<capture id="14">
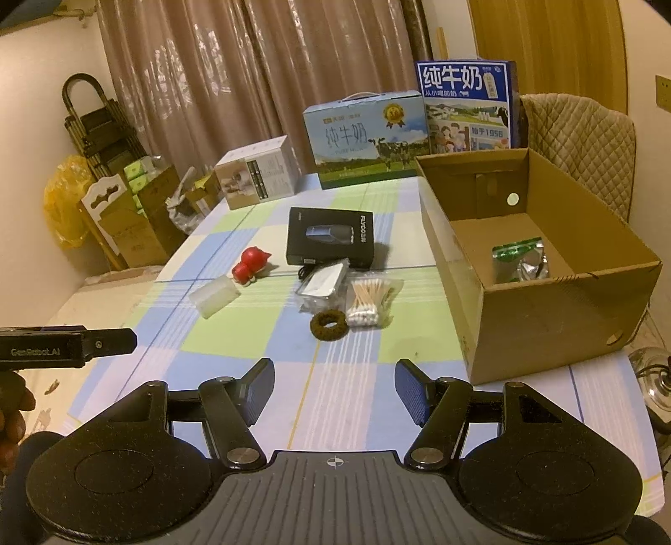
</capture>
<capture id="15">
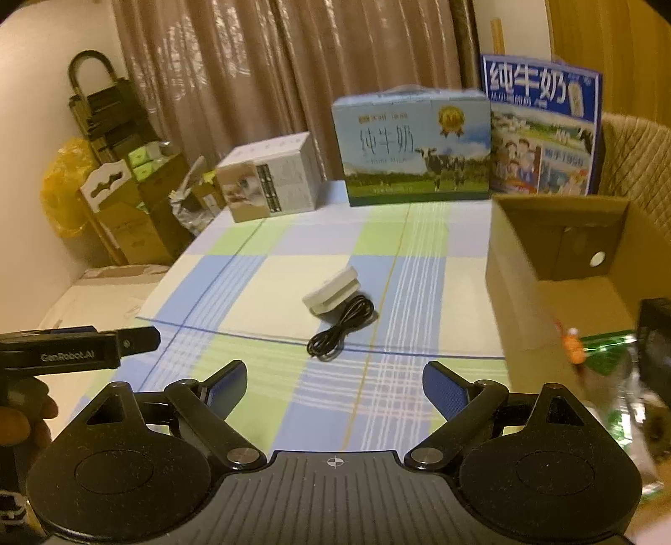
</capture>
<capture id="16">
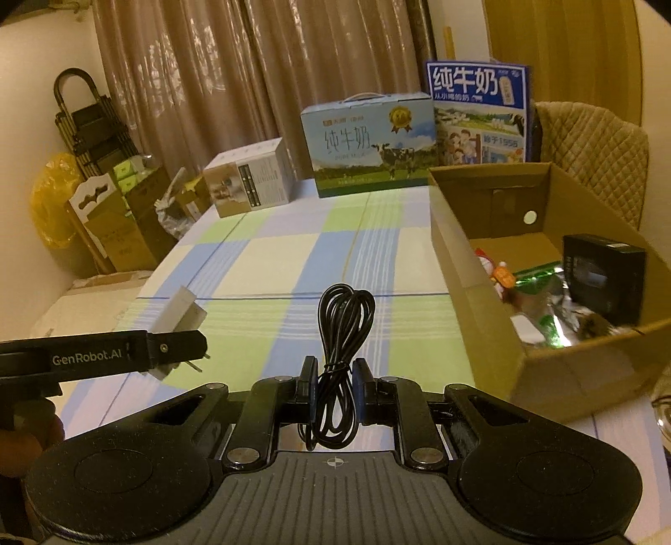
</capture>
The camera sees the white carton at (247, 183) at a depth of 663 mm.
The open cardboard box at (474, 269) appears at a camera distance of 248 mm.
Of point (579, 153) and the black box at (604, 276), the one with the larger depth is point (579, 153).
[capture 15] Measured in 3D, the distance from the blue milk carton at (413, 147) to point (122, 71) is 1996 mm.
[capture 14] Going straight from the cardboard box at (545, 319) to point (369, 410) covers 189 mm.
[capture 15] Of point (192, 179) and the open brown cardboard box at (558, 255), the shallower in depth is the open brown cardboard box at (558, 255).
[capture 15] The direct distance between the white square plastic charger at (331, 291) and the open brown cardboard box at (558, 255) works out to 293 mm.
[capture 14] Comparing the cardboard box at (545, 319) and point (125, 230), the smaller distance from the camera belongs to the cardboard box at (545, 319).
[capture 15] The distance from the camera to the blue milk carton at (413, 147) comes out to 489 mm.
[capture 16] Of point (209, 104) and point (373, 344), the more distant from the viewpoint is point (209, 104).
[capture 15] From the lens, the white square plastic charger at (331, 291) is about 356 mm away.
